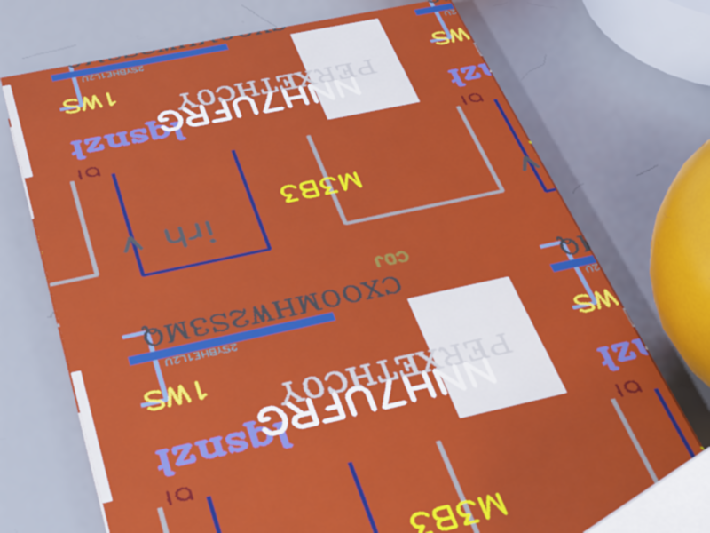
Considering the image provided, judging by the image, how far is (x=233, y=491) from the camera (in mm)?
340

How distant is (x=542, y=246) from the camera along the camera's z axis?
39.1cm

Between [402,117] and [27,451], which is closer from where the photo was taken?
[27,451]

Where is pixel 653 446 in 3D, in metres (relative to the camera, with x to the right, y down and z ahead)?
(0.065, 0.039, 0.350)

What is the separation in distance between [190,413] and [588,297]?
3.87 inches

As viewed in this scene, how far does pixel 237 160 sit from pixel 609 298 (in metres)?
0.101

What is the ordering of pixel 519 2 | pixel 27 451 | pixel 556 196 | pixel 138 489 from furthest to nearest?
pixel 519 2 > pixel 556 196 > pixel 27 451 > pixel 138 489

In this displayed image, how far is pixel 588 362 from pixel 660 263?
0.028 m

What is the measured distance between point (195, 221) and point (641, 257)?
0.114 meters

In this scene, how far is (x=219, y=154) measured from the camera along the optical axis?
0.412 m

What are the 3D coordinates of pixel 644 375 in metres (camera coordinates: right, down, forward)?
(0.065, 0.025, 0.364)

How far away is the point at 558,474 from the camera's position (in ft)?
1.131

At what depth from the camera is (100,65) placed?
43.6cm

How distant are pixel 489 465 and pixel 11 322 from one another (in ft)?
0.412

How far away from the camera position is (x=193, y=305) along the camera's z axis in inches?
14.82

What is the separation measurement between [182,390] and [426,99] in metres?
0.115

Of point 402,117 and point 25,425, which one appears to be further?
point 402,117

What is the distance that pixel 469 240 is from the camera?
39.2 cm

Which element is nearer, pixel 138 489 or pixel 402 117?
pixel 138 489

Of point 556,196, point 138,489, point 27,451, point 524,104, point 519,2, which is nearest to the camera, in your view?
point 138,489

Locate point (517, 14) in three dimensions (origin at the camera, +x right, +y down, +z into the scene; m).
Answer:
(0.048, -0.075, 0.479)

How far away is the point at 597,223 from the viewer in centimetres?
41.9

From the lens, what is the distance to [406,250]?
0.390 metres
